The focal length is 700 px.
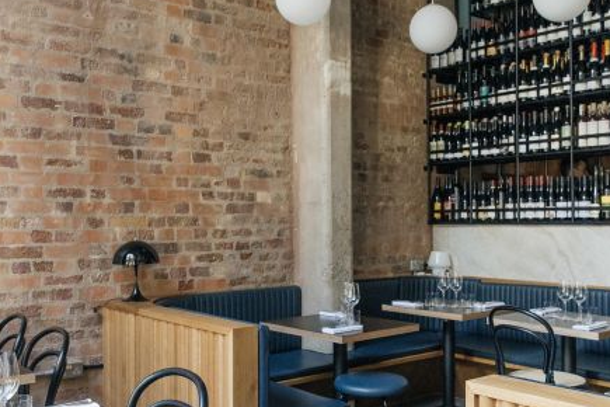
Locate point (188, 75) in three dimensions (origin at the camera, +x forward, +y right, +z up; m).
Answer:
(5.21, -0.85, 0.93)

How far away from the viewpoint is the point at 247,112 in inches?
218

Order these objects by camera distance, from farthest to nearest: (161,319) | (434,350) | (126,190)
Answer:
(434,350)
(126,190)
(161,319)

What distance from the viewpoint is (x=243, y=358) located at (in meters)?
3.40

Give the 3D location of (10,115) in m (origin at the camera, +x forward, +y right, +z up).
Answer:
(4.36, -1.80, 0.53)

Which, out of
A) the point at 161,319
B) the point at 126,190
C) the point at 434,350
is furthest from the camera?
the point at 434,350

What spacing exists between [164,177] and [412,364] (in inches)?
103

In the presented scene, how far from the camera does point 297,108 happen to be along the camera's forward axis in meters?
5.79

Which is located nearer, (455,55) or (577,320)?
(577,320)

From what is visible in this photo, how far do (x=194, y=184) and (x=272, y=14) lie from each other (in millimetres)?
1598

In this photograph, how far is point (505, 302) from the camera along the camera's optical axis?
590 cm

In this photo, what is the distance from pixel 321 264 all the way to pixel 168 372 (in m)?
2.92

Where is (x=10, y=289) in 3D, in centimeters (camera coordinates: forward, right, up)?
(429, -179, -53)

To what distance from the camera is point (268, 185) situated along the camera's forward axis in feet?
18.5

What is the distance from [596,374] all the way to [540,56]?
2.85 meters

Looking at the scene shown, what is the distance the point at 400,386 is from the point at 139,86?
268 cm

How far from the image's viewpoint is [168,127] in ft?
16.6

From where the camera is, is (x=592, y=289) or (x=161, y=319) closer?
(x=161, y=319)

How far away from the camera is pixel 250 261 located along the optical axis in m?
5.51

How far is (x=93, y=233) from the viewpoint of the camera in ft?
15.2

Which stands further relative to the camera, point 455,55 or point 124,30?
point 455,55

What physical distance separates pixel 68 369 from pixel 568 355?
3270 millimetres

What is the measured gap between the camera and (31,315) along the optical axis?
4.36 meters
